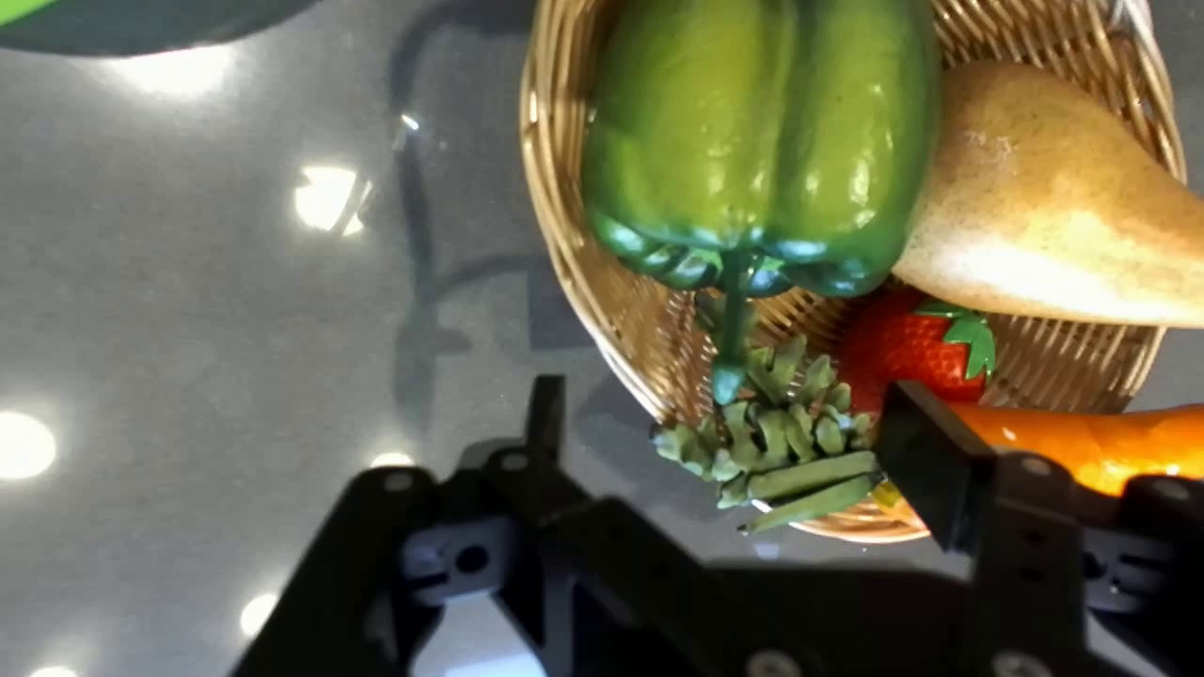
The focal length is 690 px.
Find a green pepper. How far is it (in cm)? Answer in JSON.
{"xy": [763, 137], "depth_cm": 14.0}
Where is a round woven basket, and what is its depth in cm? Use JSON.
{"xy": [1072, 365], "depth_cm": 23.9}
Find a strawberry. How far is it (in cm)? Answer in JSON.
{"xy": [917, 339], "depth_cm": 21.8}
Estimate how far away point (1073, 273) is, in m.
0.175
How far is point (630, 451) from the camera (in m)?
0.268
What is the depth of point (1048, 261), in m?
0.175
